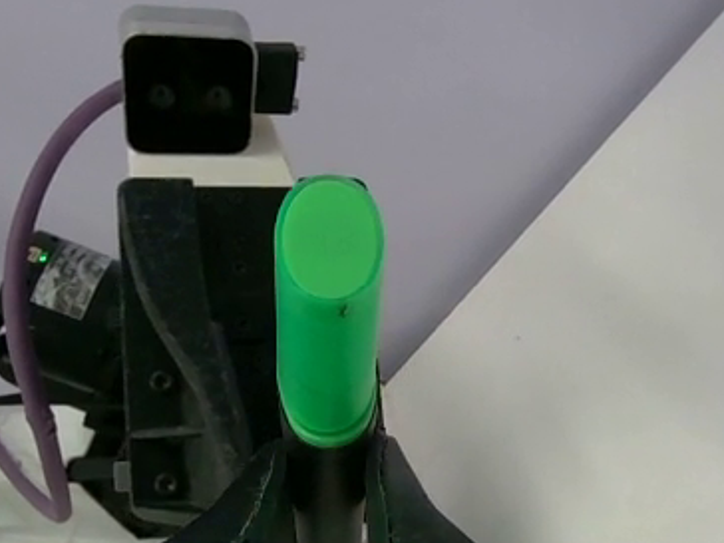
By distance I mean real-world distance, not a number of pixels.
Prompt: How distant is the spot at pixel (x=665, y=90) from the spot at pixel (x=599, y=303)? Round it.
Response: 21 centimeters.

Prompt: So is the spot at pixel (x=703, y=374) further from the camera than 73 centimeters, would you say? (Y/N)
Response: N.

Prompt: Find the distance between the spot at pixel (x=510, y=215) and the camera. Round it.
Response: 72 centimeters.

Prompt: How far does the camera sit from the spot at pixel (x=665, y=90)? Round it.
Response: 65 centimeters.

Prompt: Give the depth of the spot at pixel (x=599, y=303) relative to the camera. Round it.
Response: 55 centimeters.

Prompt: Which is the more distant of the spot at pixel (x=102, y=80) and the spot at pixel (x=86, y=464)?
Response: The spot at pixel (x=102, y=80).

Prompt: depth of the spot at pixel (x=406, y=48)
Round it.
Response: 64 centimeters.

